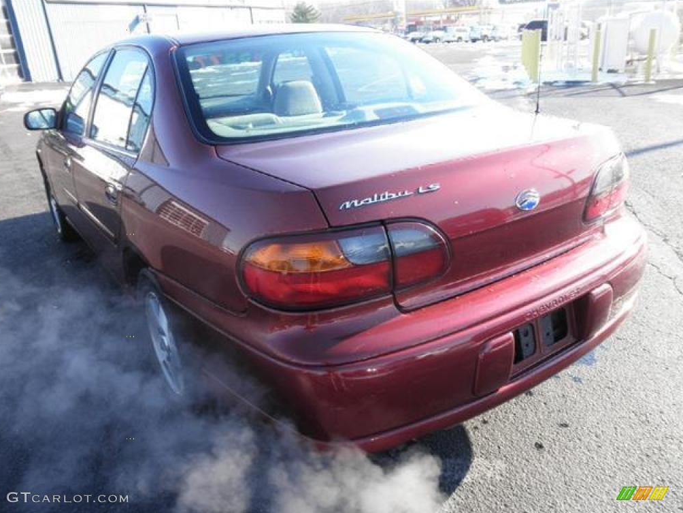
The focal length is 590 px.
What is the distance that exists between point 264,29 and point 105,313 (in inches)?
77.3

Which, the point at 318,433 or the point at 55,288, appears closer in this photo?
the point at 318,433

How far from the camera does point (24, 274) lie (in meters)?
4.37

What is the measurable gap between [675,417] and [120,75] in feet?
9.82

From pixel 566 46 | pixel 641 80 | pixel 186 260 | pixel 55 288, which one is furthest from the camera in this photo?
pixel 566 46

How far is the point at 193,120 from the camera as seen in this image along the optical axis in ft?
7.16

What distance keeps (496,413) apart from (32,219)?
5.05 meters

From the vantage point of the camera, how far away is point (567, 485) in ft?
6.85

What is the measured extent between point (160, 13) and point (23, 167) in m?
27.2

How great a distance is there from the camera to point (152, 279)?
7.84 ft

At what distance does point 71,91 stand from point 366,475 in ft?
10.4

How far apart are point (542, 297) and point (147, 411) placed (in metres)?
1.80

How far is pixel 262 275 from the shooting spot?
66.8 inches

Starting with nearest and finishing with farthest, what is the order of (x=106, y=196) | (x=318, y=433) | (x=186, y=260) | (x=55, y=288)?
1. (x=318, y=433)
2. (x=186, y=260)
3. (x=106, y=196)
4. (x=55, y=288)

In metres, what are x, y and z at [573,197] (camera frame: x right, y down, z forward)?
(0.80, -0.20, 2.02)

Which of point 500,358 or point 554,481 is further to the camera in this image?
point 554,481

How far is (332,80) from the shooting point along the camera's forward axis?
2873 millimetres

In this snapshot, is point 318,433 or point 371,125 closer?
point 318,433

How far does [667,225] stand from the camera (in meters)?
4.40

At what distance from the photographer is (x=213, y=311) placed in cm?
195

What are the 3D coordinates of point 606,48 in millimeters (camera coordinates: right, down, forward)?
(6653, -5226, 14753)

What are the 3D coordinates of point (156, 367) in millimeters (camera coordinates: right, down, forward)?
(-881, 529, 2793)

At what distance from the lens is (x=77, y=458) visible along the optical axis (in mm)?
2393
